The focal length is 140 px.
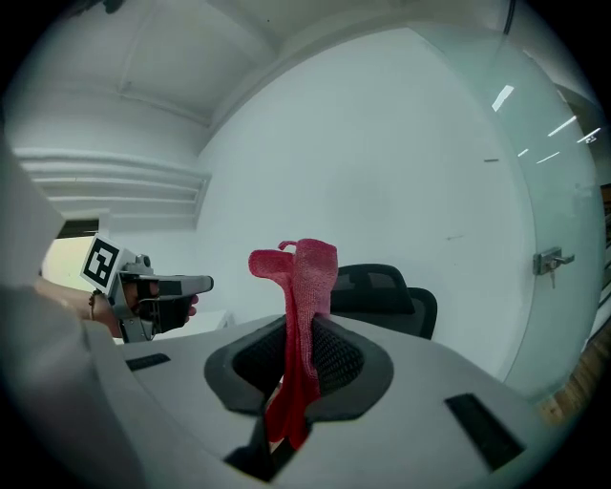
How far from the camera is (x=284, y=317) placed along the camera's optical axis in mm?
96

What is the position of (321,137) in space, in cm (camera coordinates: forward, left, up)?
(64.3, -8.1, 54.1)

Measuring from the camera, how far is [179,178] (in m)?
1.080

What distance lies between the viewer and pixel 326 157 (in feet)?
2.098

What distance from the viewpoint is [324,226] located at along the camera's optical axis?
0.675 meters

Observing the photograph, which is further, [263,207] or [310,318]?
[263,207]

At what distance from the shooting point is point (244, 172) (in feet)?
3.096

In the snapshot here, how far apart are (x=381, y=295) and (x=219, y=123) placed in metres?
2.389

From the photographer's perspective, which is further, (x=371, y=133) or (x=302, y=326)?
(x=371, y=133)

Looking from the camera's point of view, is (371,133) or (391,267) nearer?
(391,267)

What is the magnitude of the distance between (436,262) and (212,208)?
5.366ft

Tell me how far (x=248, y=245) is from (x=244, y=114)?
1136 millimetres

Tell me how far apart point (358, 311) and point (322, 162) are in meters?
0.686

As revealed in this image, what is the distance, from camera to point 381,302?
0.440 meters

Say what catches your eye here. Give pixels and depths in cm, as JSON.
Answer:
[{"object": "chair", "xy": [382, 298], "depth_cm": 43.6}, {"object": "red cloth", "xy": [300, 314], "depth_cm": 9.4}]

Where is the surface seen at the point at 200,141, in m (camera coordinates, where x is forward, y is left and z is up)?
(1.491, 1.443, 1.388)

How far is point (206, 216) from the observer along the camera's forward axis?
1.291 meters

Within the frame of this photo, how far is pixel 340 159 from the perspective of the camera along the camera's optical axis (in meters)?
0.609
